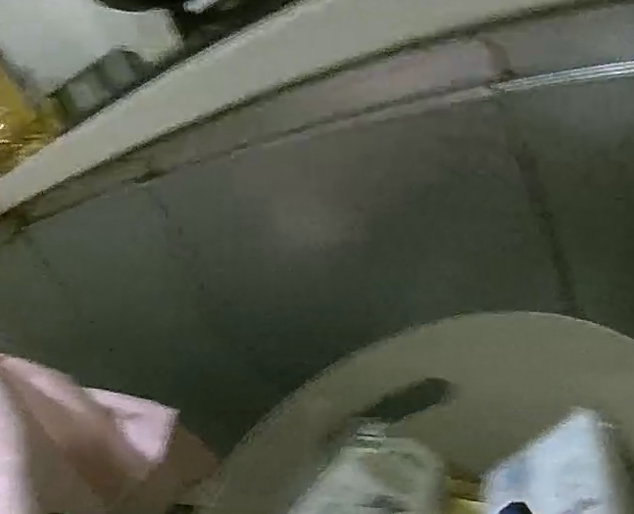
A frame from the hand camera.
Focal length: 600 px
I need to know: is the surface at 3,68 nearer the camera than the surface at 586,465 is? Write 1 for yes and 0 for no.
0
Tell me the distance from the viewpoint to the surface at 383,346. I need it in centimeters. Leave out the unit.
31.0
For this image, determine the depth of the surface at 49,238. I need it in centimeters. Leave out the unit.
81.8
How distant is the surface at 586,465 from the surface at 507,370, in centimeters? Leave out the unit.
7.7
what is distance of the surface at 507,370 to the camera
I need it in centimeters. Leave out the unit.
27.9
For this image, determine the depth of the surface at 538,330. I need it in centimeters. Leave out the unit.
25.9
